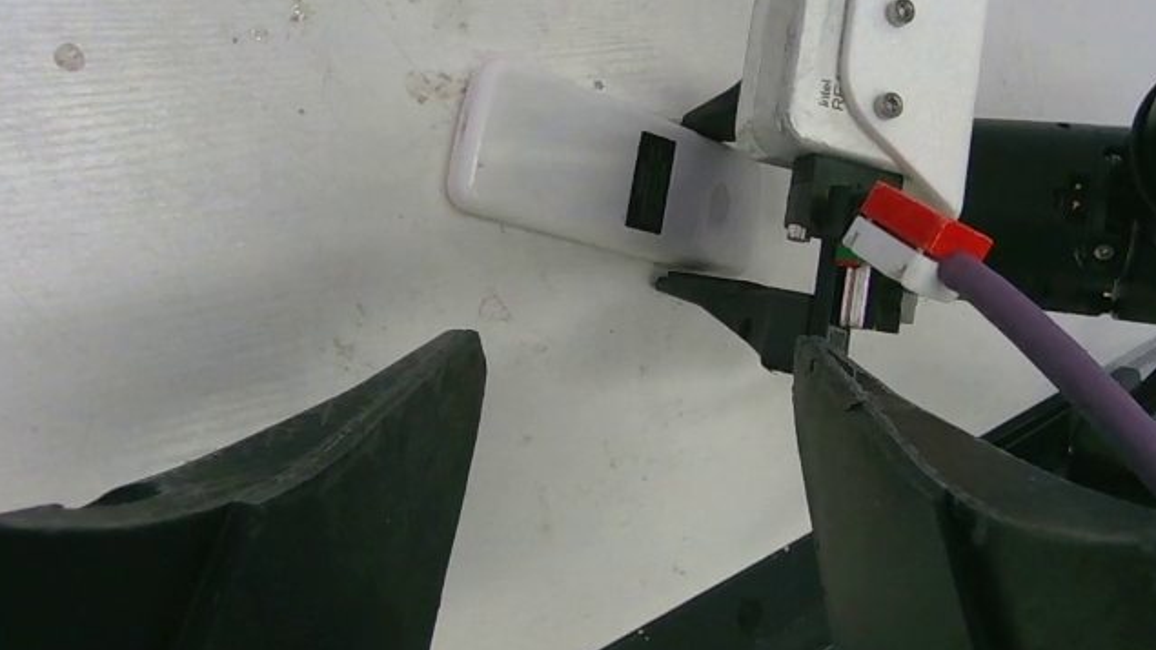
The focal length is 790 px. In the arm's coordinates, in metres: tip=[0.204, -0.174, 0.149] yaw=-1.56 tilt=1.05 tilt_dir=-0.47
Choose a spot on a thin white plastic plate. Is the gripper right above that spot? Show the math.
Thin white plastic plate: at (547, 139)
Spot straight below the gripper: (386, 304)
Error right in the picture ≈ 0.056 m
Error up in the picture ≈ 0.058 m
Picture right, in the arm's axes = (cos(yaw), sin(yaw)) = (cos(-1.56), sin(-1.56)) = (0.011, -1.000)
Picture up, in the arm's axes = (-sin(yaw), cos(yaw)) = (1.000, 0.011)
Move = error right × picture right + error up × picture up = 0.056 × (0.011, -1.000) + 0.058 × (1.000, 0.011) = (0.059, -0.055) m
Target = tip + move = (0.204, -0.174) + (0.059, -0.055) = (0.263, -0.229) m
Distance to move = √(0.059² + (-0.055)²) = 0.081 m
Lined up (within 0.02 m)? 0.081 ≥ 0.02, so no
